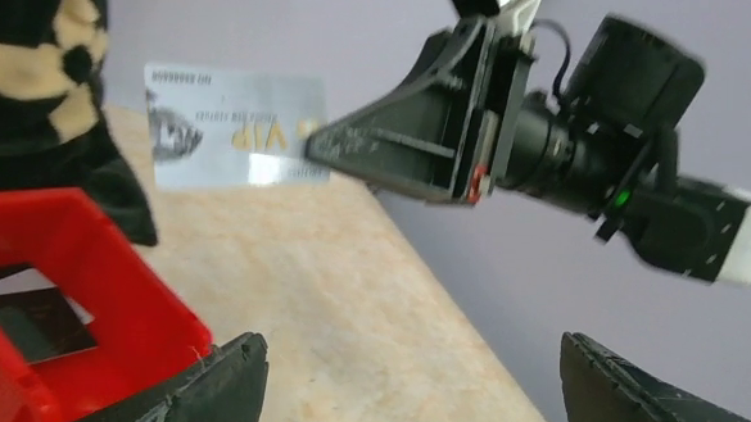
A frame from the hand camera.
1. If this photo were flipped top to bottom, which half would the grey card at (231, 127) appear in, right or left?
Left
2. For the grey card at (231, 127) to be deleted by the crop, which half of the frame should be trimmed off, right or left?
Left
